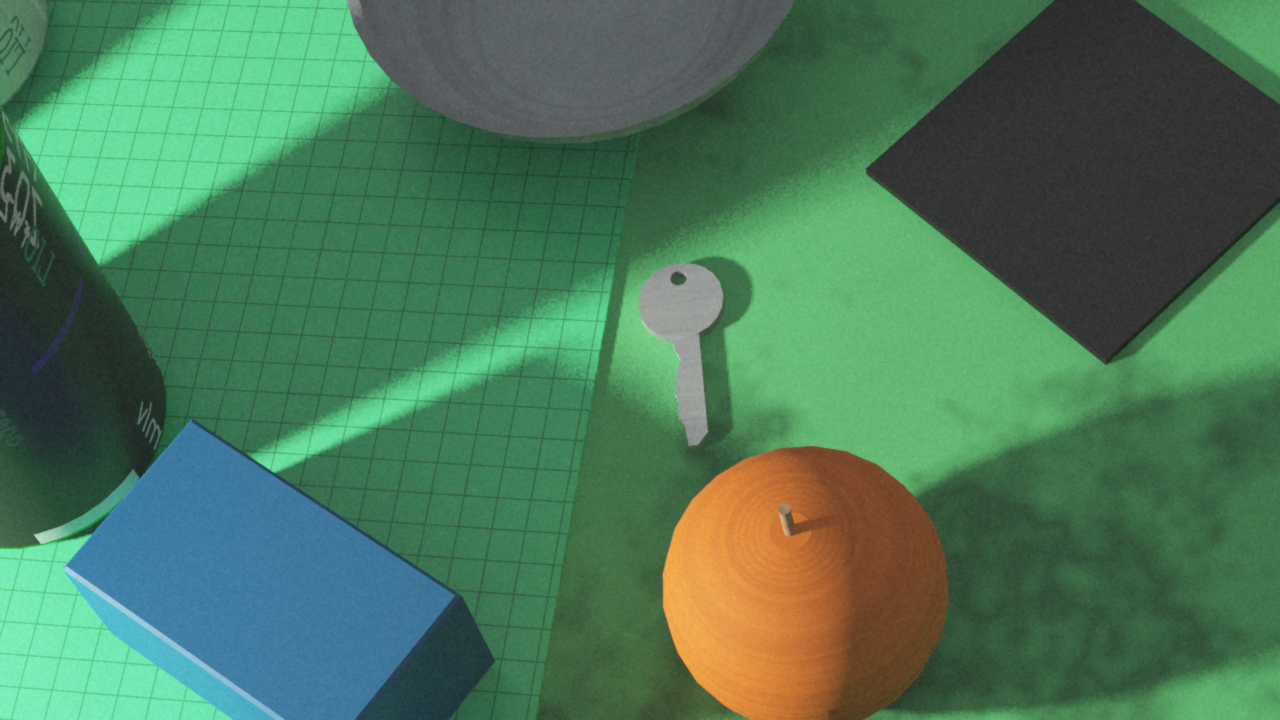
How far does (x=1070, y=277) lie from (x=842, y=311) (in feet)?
0.176

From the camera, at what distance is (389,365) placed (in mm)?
710

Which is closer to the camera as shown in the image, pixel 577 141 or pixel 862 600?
pixel 862 600

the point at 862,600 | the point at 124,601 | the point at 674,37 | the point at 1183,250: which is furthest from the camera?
the point at 674,37

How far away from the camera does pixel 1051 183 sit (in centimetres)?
70.4

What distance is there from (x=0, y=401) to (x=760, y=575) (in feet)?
0.560

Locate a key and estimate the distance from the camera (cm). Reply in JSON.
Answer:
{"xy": [684, 330], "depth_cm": 70.0}

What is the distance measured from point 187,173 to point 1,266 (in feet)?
0.439

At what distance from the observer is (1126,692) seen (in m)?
0.642

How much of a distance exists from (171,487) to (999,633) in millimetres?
186

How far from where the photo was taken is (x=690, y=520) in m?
0.626

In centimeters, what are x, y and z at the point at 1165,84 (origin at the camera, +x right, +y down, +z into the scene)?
(12.6, -6.6, 71.2)

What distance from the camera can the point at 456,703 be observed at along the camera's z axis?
66.1 cm

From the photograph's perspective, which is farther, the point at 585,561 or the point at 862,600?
the point at 585,561

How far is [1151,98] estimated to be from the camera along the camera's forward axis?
0.711 metres

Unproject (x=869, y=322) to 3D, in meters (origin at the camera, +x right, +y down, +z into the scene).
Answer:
(0.054, -0.009, 0.697)

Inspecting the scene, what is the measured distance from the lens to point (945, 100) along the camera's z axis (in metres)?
0.720

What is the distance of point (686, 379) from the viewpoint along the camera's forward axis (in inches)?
27.32
